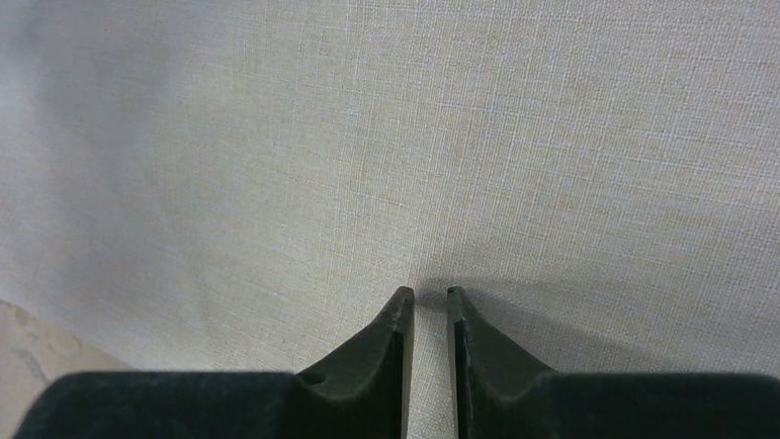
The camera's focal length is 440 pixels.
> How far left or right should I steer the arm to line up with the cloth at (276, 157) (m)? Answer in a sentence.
It's 0.062 meters left.
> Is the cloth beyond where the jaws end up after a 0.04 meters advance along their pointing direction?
yes
